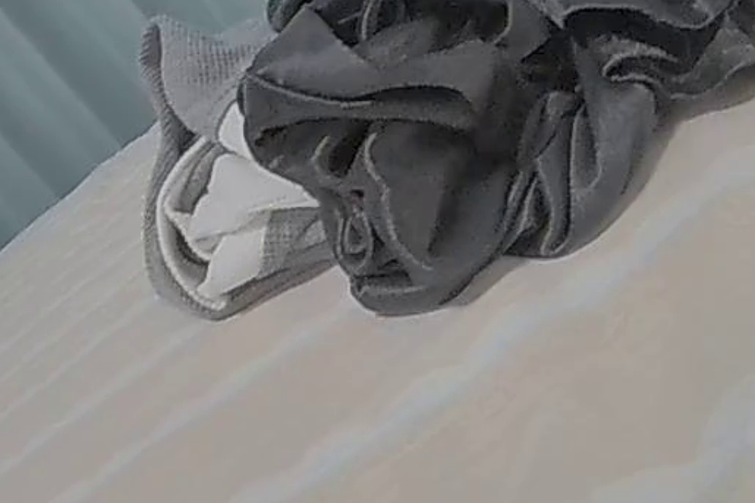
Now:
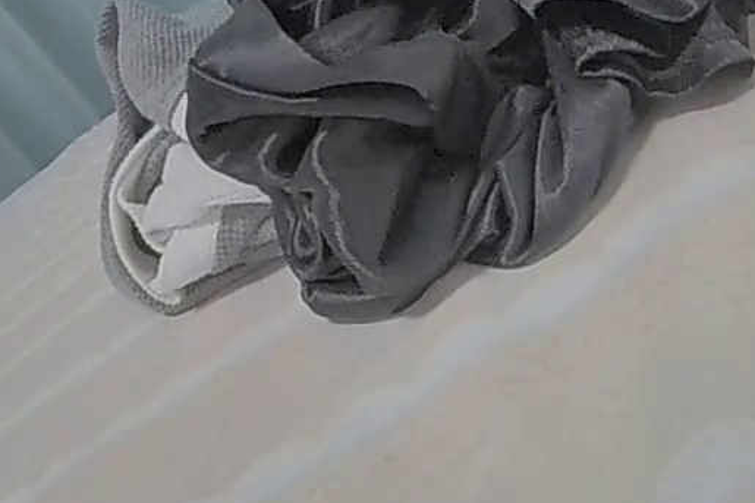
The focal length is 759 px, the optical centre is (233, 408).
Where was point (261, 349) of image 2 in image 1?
[312, 343]
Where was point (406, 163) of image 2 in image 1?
[450, 162]
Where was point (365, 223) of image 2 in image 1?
[414, 218]
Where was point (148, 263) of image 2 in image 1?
[195, 269]
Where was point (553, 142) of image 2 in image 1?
[585, 141]
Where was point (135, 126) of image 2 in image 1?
[180, 140]
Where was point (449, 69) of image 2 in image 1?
[489, 74]
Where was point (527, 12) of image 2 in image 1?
[556, 23]
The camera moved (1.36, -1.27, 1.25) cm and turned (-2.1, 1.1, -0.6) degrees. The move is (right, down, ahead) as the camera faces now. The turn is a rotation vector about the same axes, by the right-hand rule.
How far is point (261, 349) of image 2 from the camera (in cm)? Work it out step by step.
In image 1: (312, 343)
Lens distortion: small
With the camera's turn undone = (312, 343) rotated by (2.1, -1.1, 0.6) degrees = (298, 316)
Parallax in x = 298 - 261 = 37 px
Pixels from centre = 298 - 233 = 65 px
Depth = (focal length × move right - pixels from centre × move ahead) / parallax = (759 × 1.36 - 65 × 1.25) / 37 = (1032.24 - 81.25) / 37 = 950.99 / 37 = 25.7 cm
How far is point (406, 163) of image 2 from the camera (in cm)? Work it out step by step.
In image 1: (450, 162)
Lens distortion: too large to triangulate
Estimated depth ≈ 19.6 cm
